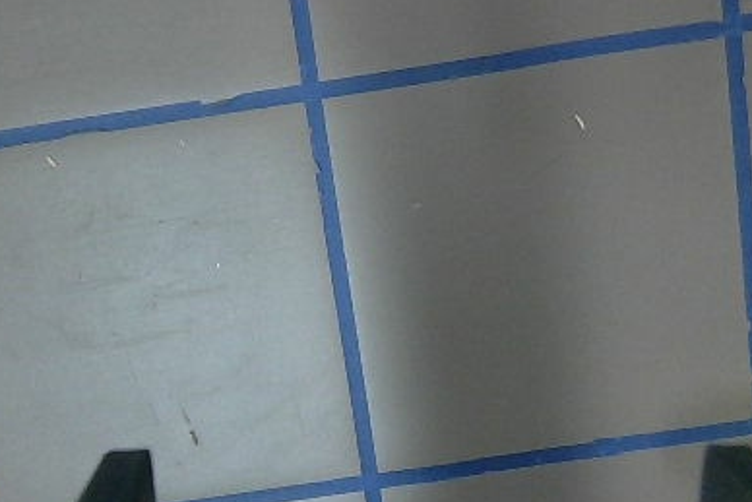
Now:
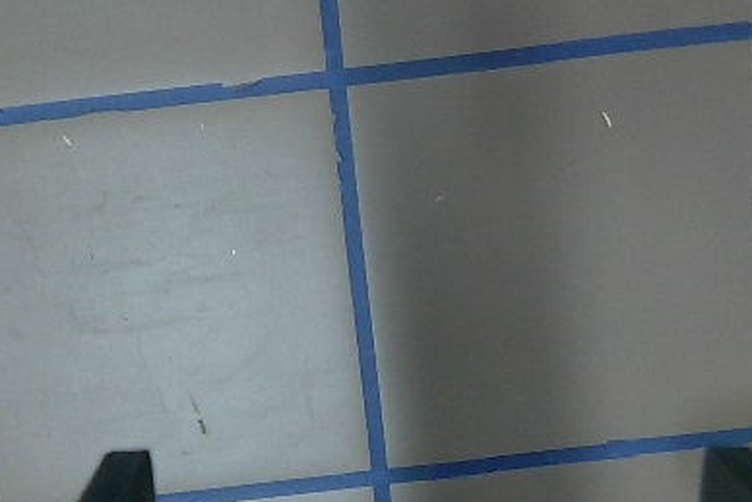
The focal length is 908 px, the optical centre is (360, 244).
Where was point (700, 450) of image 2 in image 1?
[693, 448]
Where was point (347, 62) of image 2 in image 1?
[322, 76]
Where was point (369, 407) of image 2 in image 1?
[357, 414]
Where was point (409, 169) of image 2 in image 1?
[387, 178]
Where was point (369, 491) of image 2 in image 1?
[360, 496]
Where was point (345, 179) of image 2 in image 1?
[325, 190]
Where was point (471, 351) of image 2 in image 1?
[456, 355]
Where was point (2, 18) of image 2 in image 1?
out of view
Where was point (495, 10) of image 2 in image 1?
[465, 19]
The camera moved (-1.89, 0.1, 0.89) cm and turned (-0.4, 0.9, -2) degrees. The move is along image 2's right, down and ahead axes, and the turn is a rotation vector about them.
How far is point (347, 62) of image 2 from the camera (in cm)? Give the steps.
Same point in image 1: (322, 76)
Lens distortion: small
With the camera's turn undone = (322, 76) rotated by (0.4, -0.9, 2) degrees = (314, 68)
Parallax in x = 314 - 347 = -33 px
Pixels from centre = 314 - 360 = -46 px
Depth = (focal length * move right - pixels from centre * move ahead) / parallax = (908 * (-1.89) - (-46) * 0.89) / (-33) = (-1716.12 - (-40.94)) / (-33) = -1675.18 / (-33) = 50.8 cm
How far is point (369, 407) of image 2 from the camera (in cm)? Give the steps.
Same point in image 1: (357, 414)
Lens distortion: small
With the camera's turn undone = (357, 414) rotated by (0.4, -0.9, 2) degrees = (337, 407)
Parallax in x = 337 - 369 = -32 px
Pixels from centre = 337 - 360 = -23 px
Depth = (focal length * move right - pixels from centre * move ahead) / parallax = (908 * (-1.89) - (-23) * 0.89) / (-32) = (-1716.12 - (-20.47)) / (-32) = -1695.65 / (-32) = 53.0 cm
